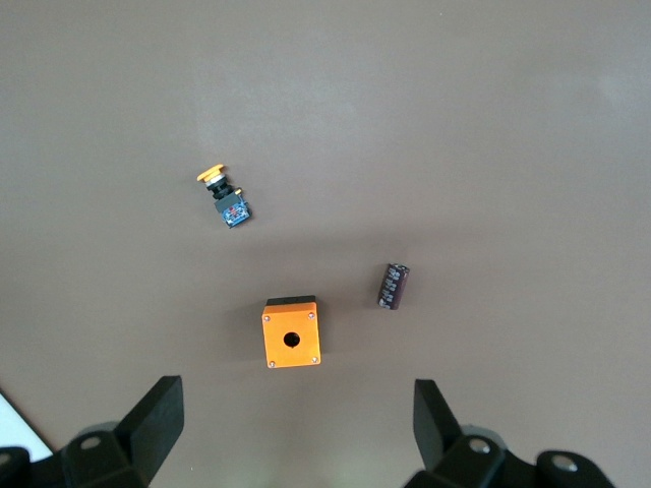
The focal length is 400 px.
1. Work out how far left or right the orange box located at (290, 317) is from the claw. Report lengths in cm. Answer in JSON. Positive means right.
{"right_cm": -3.5}
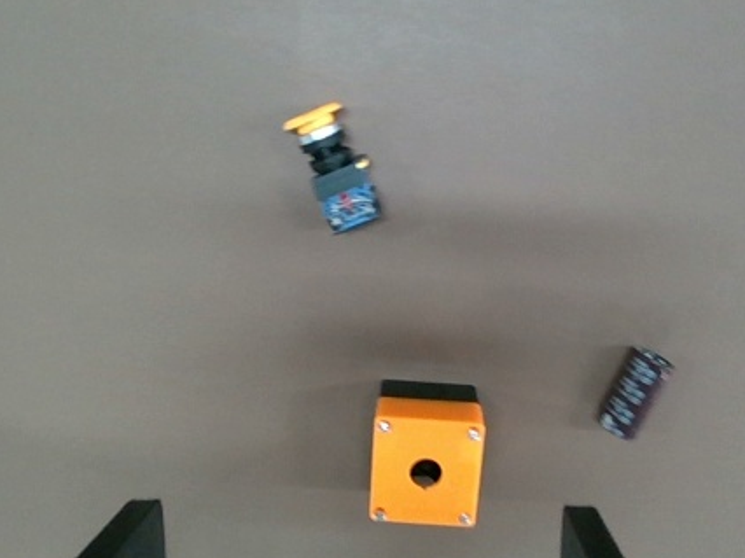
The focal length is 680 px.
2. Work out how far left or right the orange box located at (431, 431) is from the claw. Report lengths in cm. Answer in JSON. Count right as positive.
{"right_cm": 2.5}
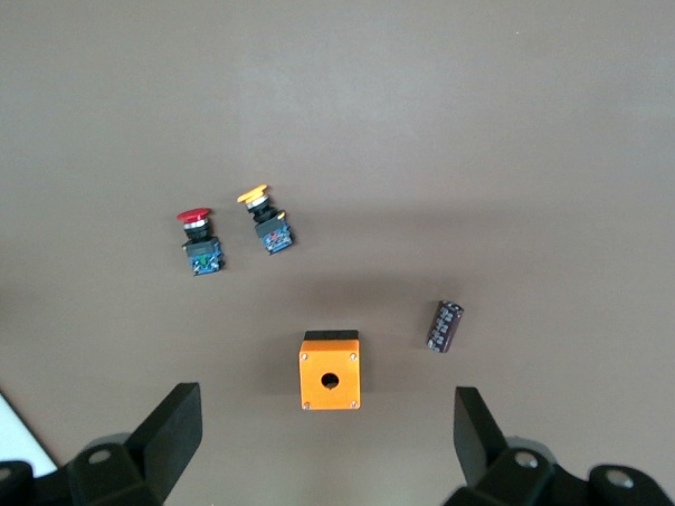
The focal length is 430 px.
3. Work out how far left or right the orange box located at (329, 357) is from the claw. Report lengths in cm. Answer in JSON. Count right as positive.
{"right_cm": -2.4}
